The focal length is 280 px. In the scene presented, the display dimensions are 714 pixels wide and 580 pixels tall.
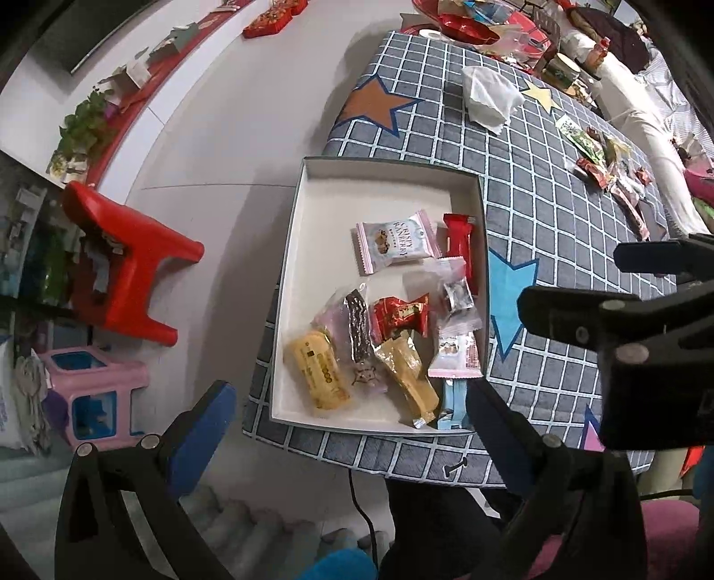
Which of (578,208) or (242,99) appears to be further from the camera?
(242,99)

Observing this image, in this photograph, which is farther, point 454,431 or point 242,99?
point 242,99

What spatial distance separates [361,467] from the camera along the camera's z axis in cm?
26.1

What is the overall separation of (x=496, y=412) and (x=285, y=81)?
1541 millimetres

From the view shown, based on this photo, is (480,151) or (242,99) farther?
(242,99)

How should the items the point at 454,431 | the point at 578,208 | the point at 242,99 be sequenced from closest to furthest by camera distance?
the point at 454,431
the point at 578,208
the point at 242,99

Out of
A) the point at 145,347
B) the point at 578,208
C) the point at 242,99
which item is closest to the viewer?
the point at 578,208

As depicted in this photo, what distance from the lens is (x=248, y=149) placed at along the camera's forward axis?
969mm

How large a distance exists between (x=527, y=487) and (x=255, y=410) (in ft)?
0.928

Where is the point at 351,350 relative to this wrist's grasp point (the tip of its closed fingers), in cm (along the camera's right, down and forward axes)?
(0.0, 1.0, 14.0)

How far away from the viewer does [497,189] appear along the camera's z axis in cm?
30.9

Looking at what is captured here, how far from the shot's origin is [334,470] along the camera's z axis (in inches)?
30.80

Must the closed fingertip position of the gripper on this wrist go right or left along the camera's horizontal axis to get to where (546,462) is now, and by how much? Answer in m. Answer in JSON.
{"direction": "right", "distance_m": 0.054}

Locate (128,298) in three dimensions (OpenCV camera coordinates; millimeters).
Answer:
(-653, -19, 607)

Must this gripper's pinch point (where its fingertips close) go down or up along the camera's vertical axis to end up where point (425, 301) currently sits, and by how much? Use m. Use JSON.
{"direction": "up", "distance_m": 0.038}

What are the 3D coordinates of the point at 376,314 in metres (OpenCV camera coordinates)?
(0.025, 0.010, 0.281)

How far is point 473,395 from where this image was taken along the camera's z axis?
9.3cm

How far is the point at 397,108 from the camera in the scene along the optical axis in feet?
1.097

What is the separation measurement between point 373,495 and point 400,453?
69.2 centimetres

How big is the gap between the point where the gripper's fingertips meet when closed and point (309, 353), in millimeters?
141

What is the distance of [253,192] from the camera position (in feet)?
3.147

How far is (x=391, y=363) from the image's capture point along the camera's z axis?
0.861 ft

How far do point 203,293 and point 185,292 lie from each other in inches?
3.29

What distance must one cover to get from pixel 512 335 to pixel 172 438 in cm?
32.5

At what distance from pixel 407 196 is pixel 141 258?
0.758 meters

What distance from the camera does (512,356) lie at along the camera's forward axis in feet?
0.909

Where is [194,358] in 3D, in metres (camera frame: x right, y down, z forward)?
(-0.565, 0.192, 0.859)
